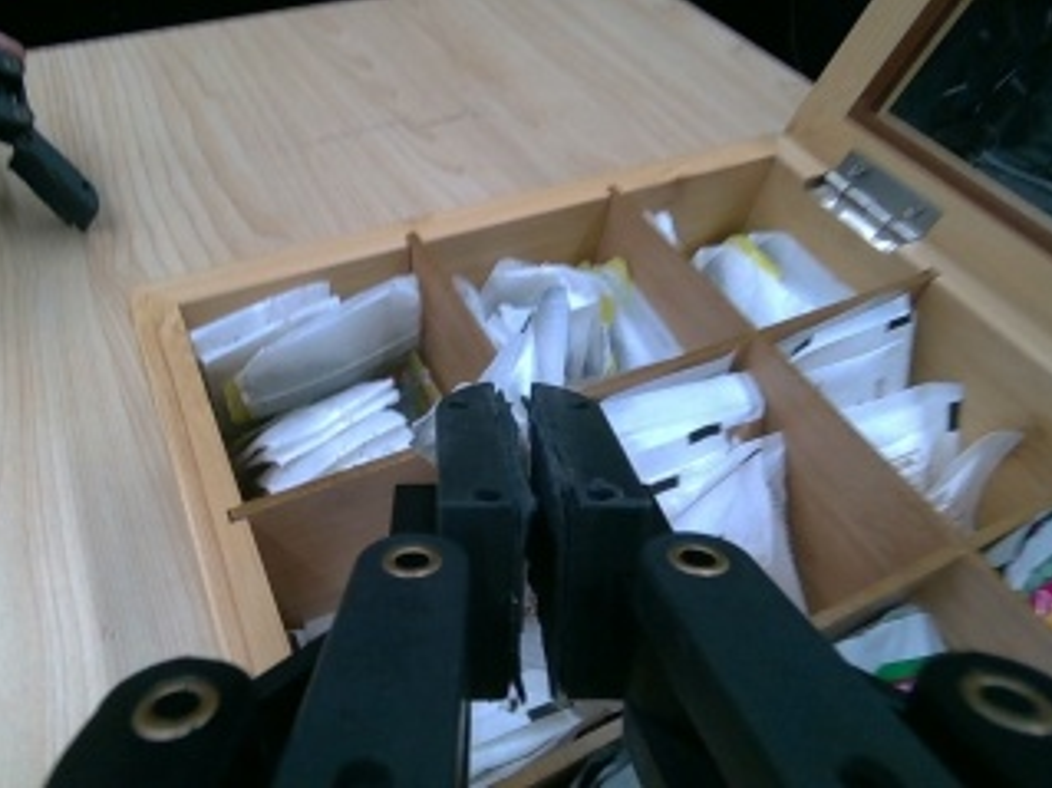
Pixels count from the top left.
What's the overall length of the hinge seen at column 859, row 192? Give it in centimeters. about 3.6 centimeters
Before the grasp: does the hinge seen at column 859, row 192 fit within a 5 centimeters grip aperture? yes
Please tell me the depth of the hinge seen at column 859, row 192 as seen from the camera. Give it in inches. about 9.3 inches
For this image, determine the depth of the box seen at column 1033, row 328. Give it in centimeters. about 19.9 centimeters
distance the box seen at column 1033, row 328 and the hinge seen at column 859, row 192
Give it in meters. about 0.068 meters
